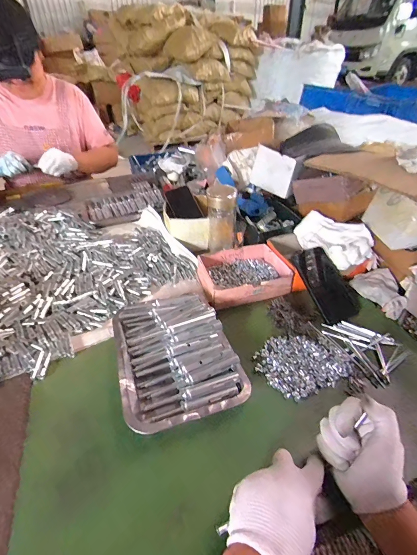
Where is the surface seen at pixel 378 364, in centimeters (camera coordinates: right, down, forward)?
(28.3, 14.6, 49.7)

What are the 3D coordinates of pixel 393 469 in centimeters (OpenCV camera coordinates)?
(19.9, 20.7, 32.2)

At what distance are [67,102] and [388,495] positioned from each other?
131.7 centimetres

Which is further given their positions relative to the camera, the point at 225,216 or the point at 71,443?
the point at 225,216

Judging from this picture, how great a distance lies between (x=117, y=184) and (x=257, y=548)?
1.11 meters

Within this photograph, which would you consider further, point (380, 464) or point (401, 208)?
point (401, 208)

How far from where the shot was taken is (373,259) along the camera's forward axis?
2.119 ft

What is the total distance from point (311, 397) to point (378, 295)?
0.897ft

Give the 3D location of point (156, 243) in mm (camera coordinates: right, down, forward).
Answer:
(-132, -87, 764)

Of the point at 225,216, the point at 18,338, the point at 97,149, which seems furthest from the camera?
the point at 97,149

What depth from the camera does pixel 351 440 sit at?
1.135 feet

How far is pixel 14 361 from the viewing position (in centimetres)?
51.1

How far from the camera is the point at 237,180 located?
0.84 meters

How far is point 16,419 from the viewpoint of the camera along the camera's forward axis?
1.494 feet

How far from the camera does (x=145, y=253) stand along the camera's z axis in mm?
733

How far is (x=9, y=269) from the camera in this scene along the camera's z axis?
69.8cm

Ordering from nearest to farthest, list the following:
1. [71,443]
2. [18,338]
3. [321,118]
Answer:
[71,443] → [18,338] → [321,118]

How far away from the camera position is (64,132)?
1.08 metres

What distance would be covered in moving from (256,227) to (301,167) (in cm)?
16.9

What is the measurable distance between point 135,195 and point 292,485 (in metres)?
0.89

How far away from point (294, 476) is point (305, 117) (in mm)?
1038

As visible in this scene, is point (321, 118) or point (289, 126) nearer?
point (289, 126)

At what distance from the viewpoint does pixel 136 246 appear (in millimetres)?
757
